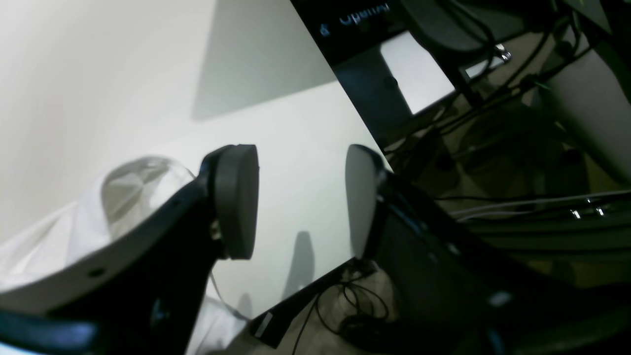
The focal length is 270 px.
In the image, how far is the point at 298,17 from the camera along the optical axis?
0.315 meters

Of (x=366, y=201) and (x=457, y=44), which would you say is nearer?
(x=366, y=201)

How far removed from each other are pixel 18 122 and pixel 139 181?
124 mm

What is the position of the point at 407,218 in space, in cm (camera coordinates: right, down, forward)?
(2.4, 1.1, 7.1)

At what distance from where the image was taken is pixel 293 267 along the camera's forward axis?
0.251m

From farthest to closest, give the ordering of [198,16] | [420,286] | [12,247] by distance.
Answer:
1. [198,16]
2. [12,247]
3. [420,286]

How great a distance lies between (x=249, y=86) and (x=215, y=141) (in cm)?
7.0

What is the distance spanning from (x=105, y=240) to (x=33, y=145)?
0.139 metres

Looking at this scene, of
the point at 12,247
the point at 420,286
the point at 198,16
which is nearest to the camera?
the point at 420,286

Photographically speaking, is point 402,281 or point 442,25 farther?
point 442,25

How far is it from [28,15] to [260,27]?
0.740 feet

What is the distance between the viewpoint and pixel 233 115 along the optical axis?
0.274 metres

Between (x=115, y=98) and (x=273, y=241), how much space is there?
20.5 centimetres

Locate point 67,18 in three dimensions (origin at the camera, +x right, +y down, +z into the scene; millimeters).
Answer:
(-248, -159, 266)

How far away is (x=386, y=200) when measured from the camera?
0.256 ft

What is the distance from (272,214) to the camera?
0.851ft

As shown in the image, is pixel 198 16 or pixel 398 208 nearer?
pixel 398 208

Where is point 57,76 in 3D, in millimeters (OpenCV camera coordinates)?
(-244, -96, 252)

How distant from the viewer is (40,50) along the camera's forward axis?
254 mm

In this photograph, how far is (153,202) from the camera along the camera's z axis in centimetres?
24.2

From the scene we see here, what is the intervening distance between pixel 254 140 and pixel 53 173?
174 mm

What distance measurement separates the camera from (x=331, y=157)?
0.928 feet

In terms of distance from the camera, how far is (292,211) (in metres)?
0.263
